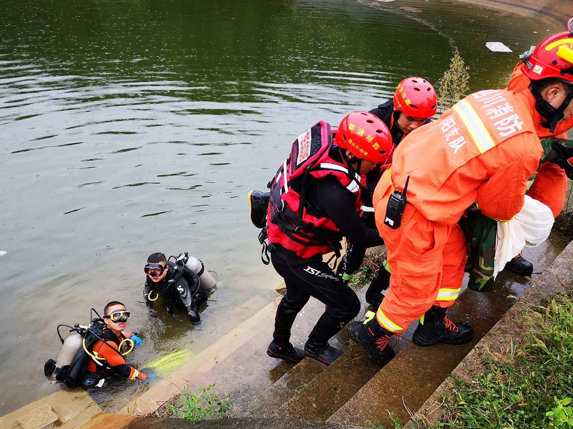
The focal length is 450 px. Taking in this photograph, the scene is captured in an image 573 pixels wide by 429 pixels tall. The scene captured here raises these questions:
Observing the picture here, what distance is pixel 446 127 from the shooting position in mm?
2625

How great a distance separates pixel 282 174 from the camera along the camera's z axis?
3.42 metres

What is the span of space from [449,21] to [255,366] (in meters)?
21.0

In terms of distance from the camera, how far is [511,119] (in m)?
2.47

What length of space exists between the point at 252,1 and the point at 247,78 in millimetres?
12426

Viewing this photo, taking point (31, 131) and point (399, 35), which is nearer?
point (31, 131)

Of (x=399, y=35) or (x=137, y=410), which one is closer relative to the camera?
(x=137, y=410)

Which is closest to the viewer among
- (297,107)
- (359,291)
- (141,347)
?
(359,291)

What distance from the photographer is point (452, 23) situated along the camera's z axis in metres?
20.4

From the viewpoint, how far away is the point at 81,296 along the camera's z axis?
6199 millimetres

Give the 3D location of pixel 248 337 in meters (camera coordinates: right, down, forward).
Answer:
(-0.42, 1.36, 4.89)

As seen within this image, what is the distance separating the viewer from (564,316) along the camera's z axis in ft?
9.51

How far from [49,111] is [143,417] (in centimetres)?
902

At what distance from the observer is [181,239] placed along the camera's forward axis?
23.9 feet

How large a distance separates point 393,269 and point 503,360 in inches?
33.7

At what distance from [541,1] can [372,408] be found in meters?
25.0

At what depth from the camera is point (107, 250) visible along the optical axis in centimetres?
700

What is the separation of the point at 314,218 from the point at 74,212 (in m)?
5.81

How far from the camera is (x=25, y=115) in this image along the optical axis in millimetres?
10319

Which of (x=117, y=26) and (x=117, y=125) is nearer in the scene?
(x=117, y=125)

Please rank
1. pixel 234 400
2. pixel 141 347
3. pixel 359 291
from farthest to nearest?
1. pixel 141 347
2. pixel 359 291
3. pixel 234 400

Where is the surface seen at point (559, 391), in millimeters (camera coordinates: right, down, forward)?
(1473, 957, 2366)

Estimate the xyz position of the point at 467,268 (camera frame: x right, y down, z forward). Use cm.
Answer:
(134, 40, 330)
